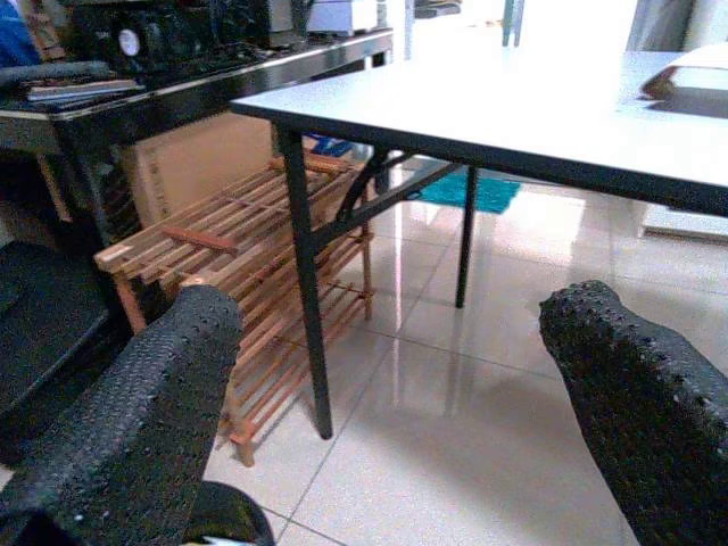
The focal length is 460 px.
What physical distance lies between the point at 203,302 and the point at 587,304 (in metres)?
0.073

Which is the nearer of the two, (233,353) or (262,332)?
(233,353)

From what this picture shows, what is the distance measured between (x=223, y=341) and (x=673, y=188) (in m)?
0.394

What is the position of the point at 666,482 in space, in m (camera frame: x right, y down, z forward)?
(0.044, 0.032, 0.067)

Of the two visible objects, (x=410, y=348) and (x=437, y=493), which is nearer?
(x=437, y=493)

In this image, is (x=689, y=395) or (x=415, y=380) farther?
(x=415, y=380)

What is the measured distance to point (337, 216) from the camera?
2.597 feet

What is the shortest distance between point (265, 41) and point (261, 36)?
1.4 cm

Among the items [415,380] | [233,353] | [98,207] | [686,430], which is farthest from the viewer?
[415,380]

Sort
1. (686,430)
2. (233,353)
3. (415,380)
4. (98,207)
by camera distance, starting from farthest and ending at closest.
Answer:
(415,380) → (98,207) → (233,353) → (686,430)

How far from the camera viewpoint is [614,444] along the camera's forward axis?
0.079m

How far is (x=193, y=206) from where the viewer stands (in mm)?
926

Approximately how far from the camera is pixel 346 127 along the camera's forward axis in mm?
548

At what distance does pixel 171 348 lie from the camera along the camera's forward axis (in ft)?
0.233

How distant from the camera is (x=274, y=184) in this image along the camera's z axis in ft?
3.329

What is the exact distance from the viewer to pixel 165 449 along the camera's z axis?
0.067 meters

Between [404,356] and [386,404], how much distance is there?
0.162 meters

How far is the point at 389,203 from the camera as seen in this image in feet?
2.899

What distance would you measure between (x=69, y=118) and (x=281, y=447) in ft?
2.352

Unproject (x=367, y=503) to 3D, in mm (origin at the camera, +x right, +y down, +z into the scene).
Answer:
(4, 445, 861)

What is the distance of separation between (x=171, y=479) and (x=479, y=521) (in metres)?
0.918

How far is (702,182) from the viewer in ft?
1.154

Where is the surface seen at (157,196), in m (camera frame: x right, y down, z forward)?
(-0.407, -0.136, 0.897)
